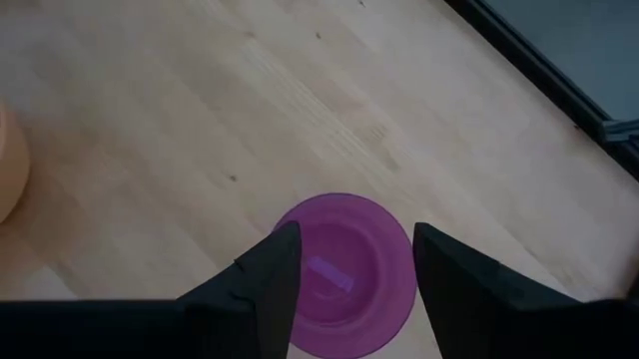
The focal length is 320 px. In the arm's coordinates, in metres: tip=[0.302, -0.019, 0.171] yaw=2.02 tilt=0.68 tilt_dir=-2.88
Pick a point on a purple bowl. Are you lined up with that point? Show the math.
Purple bowl: pixel (339, 289)
Where the gripper would land if lowered vertically: (302, 263)
Offset right in the image ~ 0.031 m
Offset up in the image ~ -0.021 m
Image right, in the arm's axes = (cos(yaw), sin(yaw)) = (cos(2.02), sin(2.02)) = (-0.434, 0.901)
Image up, in the arm's axes = (-sin(yaw), cos(yaw)) = (-0.901, -0.434)
Move = offset right * image right + offset up * image up = 0.031 * (-0.434, 0.901) + (-0.021) * (-0.901, -0.434) = (0.005, 0.037) m
Target = tip + move = (0.302, -0.019) + (0.005, 0.037) = (0.307, 0.018) m
Distance to move = sqrt(0.005**2 + 0.037**2) = 0.037 m
Lined up (within 0.02 m)? 0.037 >= 0.02, so no
